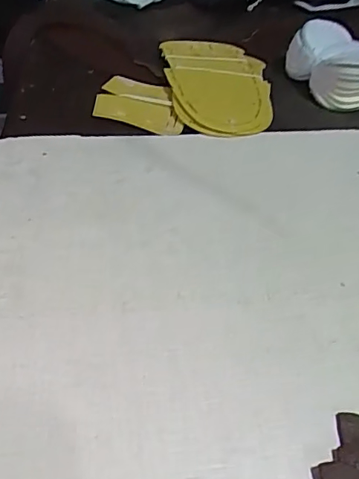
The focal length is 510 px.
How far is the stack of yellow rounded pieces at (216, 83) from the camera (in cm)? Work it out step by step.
Endpoints: (169, 86), (270, 86)
Real span ≈ 10.1 cm
Apparent span = 270 - 169 = 101 px
Distance = focal length * real span / apparent span = 510 * 10.1 / 101 = 51.0 cm
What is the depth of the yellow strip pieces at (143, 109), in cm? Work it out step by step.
Endpoints: (94, 105), (183, 125)
Real span ≈ 8.6 cm
Apparent span = sqrt((183 - 94)^2 + (125 - 105)^2) = 91 px
Distance = focal length * real span / apparent span = 510 * 8.6 / 91 = 48.2 cm
